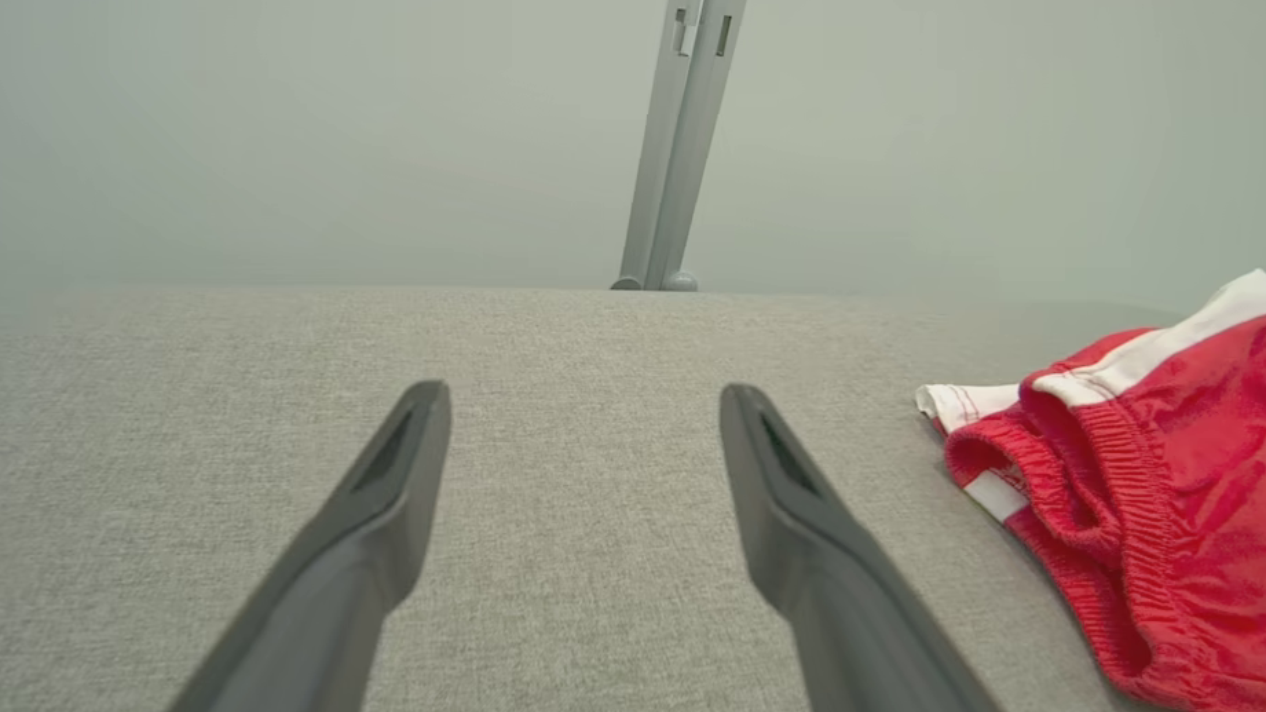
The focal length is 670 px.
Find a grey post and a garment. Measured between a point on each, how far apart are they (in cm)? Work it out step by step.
Grey post: at (690, 88), depth ≈ 64.7 cm
Garment: at (1206, 541), depth ≈ 21.2 cm
Difference across the image ≈ 33.8 cm
Depth difference = 64.7 - 21.2 = 43.5 cm
Total distance = sqrt(difference across the image^2 + depth difference^2) = sqrt(33.8^2 + 43.5^2) = 55.1 cm
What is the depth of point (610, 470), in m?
0.257
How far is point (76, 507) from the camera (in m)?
0.213
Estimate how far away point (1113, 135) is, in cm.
74.3
